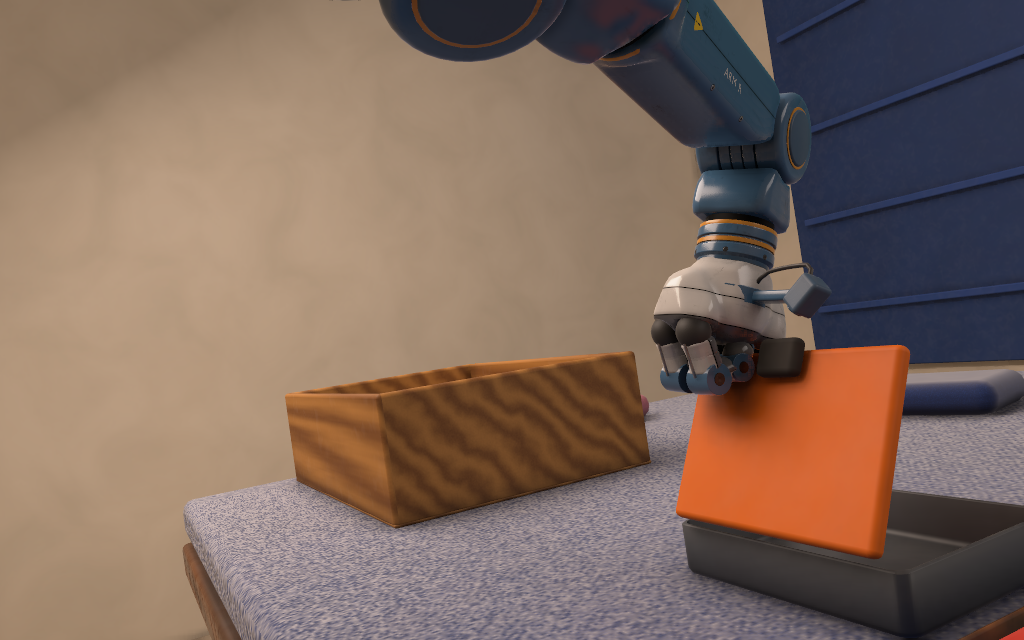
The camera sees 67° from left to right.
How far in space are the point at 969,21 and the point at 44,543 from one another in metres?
3.79

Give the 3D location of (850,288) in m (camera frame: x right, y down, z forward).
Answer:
(1.481, -0.138, 3.397)

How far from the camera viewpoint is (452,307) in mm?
3500

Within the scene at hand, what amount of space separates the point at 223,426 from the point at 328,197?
1029 mm

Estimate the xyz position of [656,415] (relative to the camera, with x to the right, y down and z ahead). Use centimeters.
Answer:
(29.6, 19.6, 159.1)

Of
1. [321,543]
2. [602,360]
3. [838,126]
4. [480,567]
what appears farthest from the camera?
[838,126]

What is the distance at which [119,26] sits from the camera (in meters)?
2.97

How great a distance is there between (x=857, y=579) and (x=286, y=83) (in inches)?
126.52

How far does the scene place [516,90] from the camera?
374.7 centimetres

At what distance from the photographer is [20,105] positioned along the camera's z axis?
9.178ft

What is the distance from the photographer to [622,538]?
29.04 inches

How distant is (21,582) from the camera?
2.68 metres

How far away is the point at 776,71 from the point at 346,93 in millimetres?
1970

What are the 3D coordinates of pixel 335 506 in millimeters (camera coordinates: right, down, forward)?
(-253, 267, 1111)

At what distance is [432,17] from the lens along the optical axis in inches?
14.97

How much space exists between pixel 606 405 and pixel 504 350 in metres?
2.55

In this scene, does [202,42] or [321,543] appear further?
[202,42]

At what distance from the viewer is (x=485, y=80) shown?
3.67 m

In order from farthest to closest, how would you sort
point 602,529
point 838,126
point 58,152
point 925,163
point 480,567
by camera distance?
point 838,126, point 925,163, point 58,152, point 602,529, point 480,567

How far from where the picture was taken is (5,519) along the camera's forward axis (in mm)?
2674

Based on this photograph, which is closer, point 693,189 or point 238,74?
point 238,74

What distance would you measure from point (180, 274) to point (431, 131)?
49.47 inches

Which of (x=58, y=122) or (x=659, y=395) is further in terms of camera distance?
(x=659, y=395)
